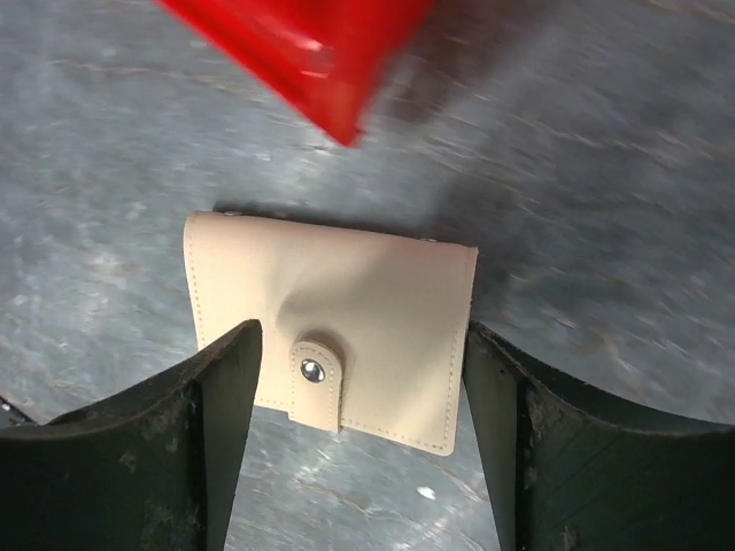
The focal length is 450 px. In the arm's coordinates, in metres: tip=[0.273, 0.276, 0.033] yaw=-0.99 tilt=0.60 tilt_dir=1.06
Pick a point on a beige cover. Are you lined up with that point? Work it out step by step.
Beige cover: pixel (369, 304)
Spot straight below the gripper: (360, 328)
Error right in the image ≈ 0.003 m
Error up in the image ≈ 0.009 m
Image right, in the arm's axes = (cos(yaw), sin(yaw)) = (cos(-0.99), sin(-0.99)) = (0.549, -0.836)
Image up, in the arm's axes = (-sin(yaw), cos(yaw)) = (0.836, 0.549)
Move = error right * image right + error up * image up = 0.003 * (0.549, -0.836) + 0.009 * (0.836, 0.549) = (0.009, 0.002) m
Target = tip + move = (0.273, 0.276) + (0.009, 0.002) = (0.282, 0.278) m
Length of the move = sqrt(0.009^2 + 0.002^2) = 0.009 m
Lined up (within 0.02 m)? 0.009 < 0.02, so yes
